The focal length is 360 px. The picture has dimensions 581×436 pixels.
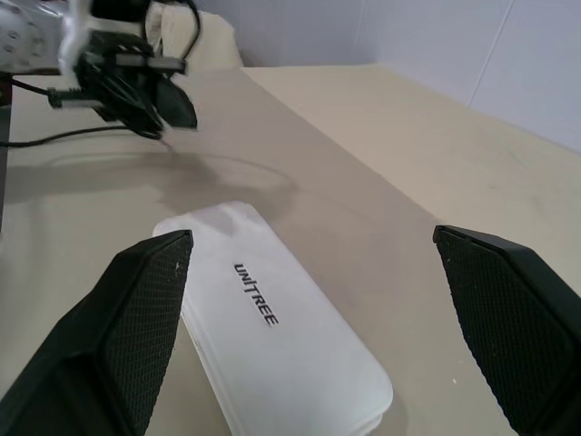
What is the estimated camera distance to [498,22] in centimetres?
67.4

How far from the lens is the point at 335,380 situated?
0.193 meters

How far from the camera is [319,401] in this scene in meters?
0.183

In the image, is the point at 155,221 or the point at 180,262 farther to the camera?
the point at 155,221

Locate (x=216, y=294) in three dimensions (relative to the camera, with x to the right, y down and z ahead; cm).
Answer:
(-4.3, 4.8, 22.5)

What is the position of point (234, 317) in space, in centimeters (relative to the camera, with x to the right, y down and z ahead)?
(-3.0, 5.9, 21.4)

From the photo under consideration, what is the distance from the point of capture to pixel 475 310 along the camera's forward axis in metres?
0.082

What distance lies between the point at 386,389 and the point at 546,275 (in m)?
0.152

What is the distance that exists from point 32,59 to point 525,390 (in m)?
0.381

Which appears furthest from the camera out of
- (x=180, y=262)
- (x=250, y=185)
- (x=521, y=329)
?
(x=250, y=185)

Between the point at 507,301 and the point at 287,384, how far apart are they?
14.4 cm

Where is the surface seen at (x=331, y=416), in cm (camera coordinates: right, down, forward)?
(2.3, 9.9, 17.8)

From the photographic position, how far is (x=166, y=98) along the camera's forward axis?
0.277 metres

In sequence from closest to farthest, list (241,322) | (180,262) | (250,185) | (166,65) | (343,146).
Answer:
(180,262)
(241,322)
(166,65)
(250,185)
(343,146)

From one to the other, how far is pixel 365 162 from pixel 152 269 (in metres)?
0.424

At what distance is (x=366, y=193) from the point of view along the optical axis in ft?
1.320

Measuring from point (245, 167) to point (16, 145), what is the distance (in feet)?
0.821

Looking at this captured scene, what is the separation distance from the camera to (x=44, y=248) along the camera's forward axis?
0.283 metres

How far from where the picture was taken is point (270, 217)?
13.57 inches

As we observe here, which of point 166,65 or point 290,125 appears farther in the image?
point 290,125

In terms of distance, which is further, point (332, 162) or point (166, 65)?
point (332, 162)

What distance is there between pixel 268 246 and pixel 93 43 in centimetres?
19.6

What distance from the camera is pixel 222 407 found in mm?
177
